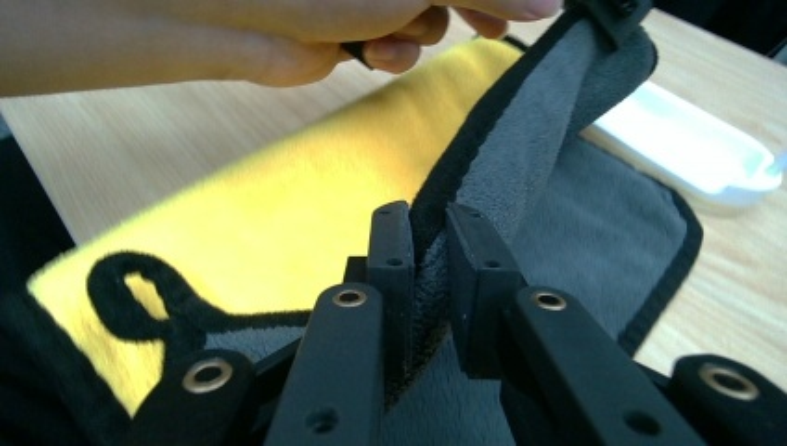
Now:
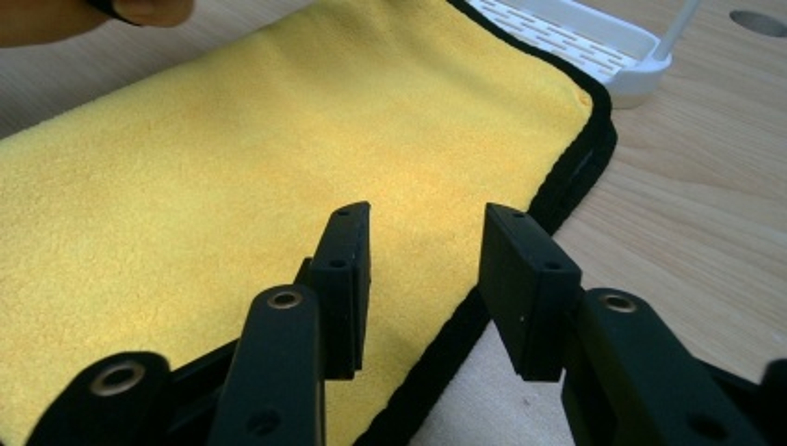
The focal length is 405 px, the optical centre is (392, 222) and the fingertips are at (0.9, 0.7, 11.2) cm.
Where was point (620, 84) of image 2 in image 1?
[726, 195]
